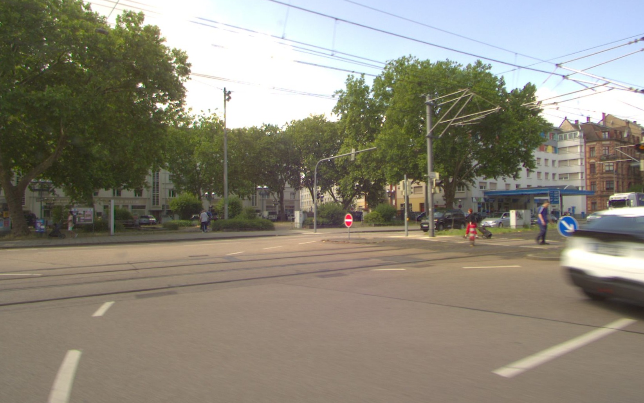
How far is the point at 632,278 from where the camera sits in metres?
4.90

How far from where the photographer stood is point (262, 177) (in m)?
74.3

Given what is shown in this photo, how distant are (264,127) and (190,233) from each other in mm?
41883

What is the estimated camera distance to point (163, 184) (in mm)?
78239

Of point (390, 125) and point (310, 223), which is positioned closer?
point (310, 223)

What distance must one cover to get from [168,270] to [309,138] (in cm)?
5638

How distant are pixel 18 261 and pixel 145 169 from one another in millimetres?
21311

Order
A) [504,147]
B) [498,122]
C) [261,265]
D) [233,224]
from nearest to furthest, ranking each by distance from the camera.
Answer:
1. [261,265]
2. [233,224]
3. [504,147]
4. [498,122]

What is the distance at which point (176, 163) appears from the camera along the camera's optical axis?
5665 centimetres

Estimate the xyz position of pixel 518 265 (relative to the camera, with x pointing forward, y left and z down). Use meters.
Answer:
(10.20, -5.14, 1.60)

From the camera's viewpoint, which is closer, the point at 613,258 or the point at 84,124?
the point at 613,258

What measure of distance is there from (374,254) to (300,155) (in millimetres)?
64523

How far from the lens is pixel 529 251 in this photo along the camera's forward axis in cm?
1374

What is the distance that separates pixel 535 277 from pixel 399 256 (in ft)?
14.3

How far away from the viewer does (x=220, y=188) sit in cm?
5693

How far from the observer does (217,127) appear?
60.1 metres

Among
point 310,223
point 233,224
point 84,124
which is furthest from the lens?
point 310,223

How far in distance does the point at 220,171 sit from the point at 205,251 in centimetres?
4234

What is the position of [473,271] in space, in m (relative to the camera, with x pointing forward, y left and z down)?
(9.22, -3.58, 1.59)

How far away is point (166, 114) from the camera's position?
2787 centimetres

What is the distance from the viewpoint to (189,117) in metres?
60.4

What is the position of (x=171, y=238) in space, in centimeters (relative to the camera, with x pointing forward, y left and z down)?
(2384, 940, 225)

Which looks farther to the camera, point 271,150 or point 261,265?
point 271,150
